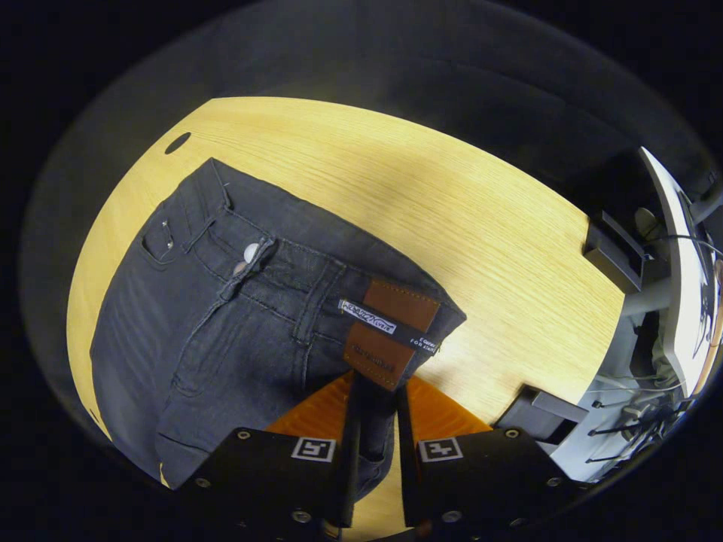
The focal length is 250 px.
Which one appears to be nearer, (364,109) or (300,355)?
(300,355)

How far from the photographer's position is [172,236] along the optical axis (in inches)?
7.17

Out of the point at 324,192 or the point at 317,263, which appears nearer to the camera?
the point at 317,263

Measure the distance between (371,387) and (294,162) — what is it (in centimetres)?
22.2

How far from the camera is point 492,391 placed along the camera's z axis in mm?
128

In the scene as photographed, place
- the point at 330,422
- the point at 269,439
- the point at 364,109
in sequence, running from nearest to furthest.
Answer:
the point at 269,439 < the point at 330,422 < the point at 364,109

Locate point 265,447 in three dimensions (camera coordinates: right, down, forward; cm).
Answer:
(-3.4, 6.8, 5.7)

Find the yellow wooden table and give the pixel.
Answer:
[463,218]

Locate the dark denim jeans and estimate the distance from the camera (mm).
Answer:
[215, 324], 152 mm

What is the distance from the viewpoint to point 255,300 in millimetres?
156

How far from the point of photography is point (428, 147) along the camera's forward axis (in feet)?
0.617

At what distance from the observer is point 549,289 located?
0.465ft

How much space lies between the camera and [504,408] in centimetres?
12.3

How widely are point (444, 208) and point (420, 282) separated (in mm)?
69

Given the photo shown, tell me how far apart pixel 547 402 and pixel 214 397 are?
24.5 cm

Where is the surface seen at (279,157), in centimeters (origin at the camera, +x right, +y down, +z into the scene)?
(-8.6, -13.3, 21.5)

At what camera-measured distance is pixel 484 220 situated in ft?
0.534

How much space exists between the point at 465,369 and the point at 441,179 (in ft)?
0.538

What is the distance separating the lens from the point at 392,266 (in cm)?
15.5
